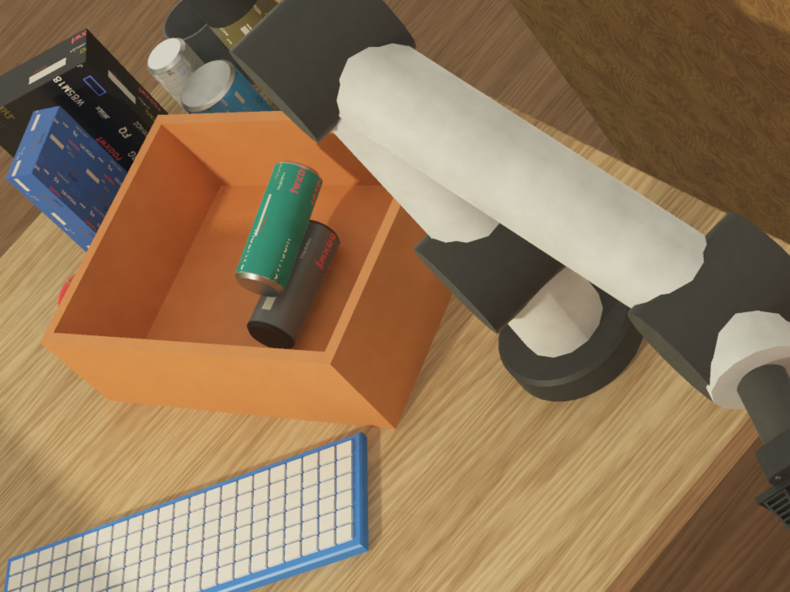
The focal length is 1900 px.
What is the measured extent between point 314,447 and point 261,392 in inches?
2.98

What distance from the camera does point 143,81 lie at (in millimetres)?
3976

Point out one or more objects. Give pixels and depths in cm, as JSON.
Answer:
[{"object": "keyboard", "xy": [219, 533], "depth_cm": 185.5}, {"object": "can", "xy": [299, 292], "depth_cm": 195.2}]

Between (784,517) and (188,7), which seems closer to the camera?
(784,517)

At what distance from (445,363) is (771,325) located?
0.456 meters

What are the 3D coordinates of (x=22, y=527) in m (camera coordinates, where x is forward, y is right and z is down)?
(2.033, -0.398, 0.248)

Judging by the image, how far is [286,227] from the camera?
192.1 cm

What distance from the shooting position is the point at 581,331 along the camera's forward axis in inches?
67.28

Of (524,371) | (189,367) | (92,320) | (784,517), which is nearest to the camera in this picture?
(784,517)

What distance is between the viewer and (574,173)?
4.946 ft

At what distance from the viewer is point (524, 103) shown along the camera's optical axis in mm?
3315

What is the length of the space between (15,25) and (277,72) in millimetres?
2999

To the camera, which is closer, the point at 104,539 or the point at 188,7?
the point at 104,539

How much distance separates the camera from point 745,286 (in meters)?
1.465

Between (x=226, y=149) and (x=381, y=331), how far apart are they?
394 millimetres

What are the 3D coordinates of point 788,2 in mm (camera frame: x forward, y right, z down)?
(1984, 411, -306)

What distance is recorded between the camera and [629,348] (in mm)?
1714

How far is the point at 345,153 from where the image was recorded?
2.006m
